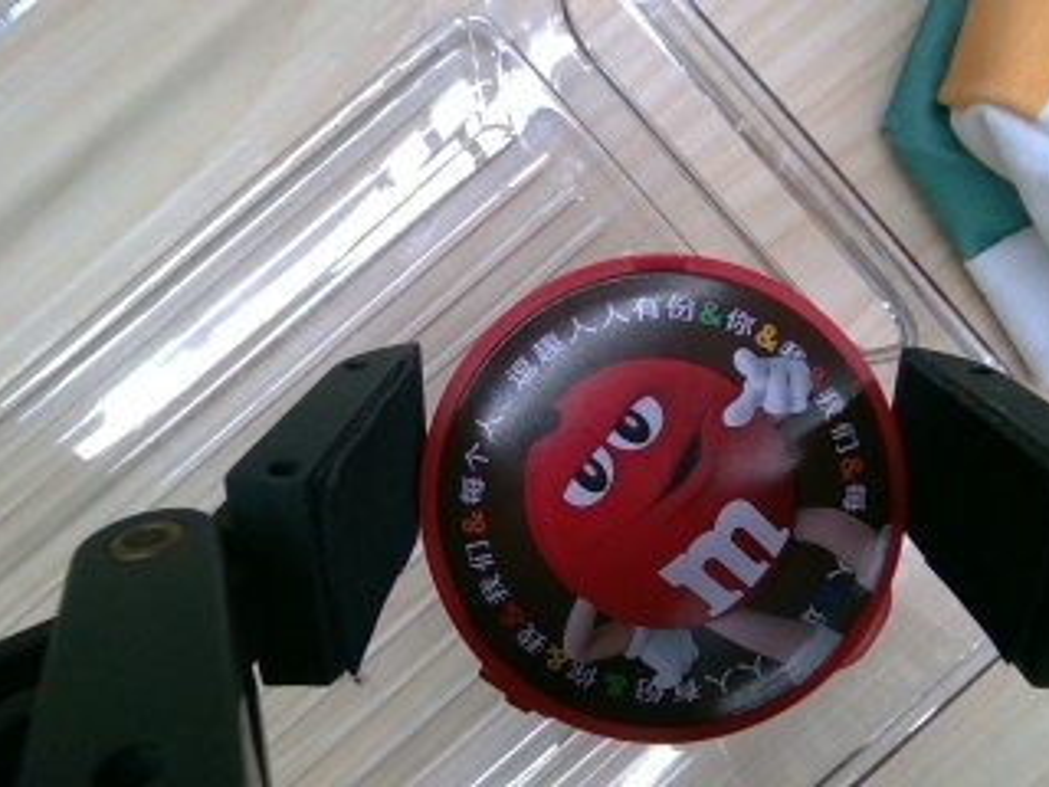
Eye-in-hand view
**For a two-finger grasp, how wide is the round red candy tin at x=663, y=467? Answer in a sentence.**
The round red candy tin at x=663, y=467 measures 5.5 centimeters across.

